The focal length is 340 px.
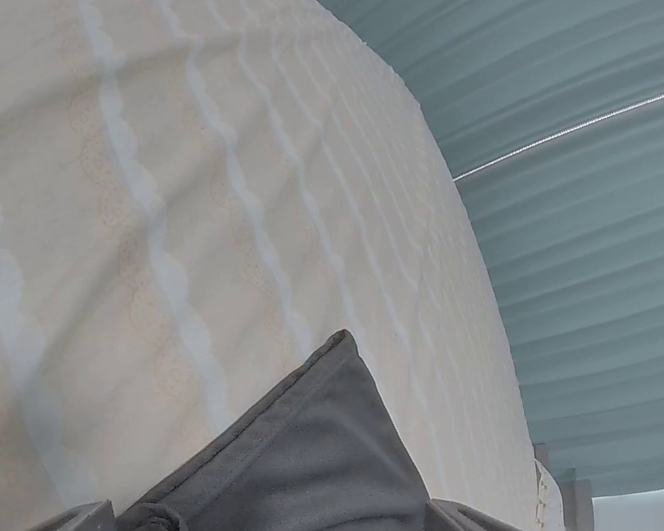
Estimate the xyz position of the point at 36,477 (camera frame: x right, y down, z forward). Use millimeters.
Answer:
(-98, 67, 71)

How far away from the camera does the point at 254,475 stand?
0.141 meters

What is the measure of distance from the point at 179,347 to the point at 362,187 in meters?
0.313

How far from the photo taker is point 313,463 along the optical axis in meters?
0.175

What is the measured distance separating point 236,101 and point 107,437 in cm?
25.2

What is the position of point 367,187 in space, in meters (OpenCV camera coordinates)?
(0.043, -0.095, 0.423)

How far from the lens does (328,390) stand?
210mm

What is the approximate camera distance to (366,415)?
23.1 cm

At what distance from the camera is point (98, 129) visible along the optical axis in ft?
0.481

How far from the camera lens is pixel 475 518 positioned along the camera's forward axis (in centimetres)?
7.2

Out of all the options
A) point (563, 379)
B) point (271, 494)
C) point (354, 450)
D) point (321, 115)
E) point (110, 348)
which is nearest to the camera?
point (110, 348)

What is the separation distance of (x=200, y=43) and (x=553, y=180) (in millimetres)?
1468

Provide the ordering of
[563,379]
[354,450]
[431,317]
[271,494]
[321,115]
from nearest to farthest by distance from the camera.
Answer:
[271,494] < [354,450] < [321,115] < [431,317] < [563,379]

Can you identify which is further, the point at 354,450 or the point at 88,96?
the point at 354,450

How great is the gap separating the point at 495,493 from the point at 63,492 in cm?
72.5

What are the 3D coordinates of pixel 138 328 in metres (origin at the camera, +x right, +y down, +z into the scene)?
(-0.082, 0.025, 0.128)

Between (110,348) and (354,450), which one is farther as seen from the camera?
(354,450)

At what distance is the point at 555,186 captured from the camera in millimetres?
1312

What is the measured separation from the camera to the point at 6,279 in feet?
0.295

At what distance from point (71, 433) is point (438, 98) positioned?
5.523 ft

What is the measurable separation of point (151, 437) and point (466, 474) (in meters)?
0.466

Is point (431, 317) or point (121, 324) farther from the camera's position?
point (431, 317)

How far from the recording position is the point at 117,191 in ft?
0.472
